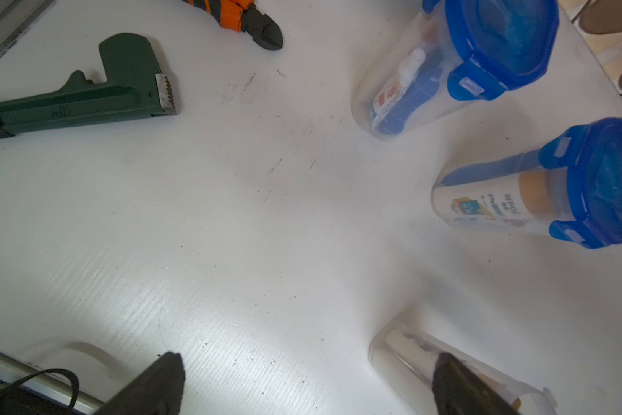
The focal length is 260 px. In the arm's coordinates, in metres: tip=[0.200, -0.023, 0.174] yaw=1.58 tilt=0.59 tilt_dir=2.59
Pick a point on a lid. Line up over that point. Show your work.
Lid: at (601, 152)
Spot straight below the gripper: (251, 280)
Offset right in the image ≈ 0.218 m
Offset up in the image ≈ 0.096 m
Image right, in the arm's axes = (cos(yaw), sin(yaw)) = (cos(1.58), sin(1.58)) = (-0.009, 1.000)
Image up, in the arm's axes = (-sin(yaw), cos(yaw)) = (-1.000, -0.009)
Move = offset right × image right + offset up × image up = 0.218 × (-0.009, 1.000) + 0.096 × (-1.000, -0.009) = (-0.098, 0.217) m
Goal = tip + move = (0.200, -0.023) + (-0.098, 0.217) = (0.102, 0.194) m
Length of the move = √((-0.098)² + 0.217²) = 0.238 m
Lined up to begin with (within 0.02 m)? 0.238 ≥ 0.02, so no
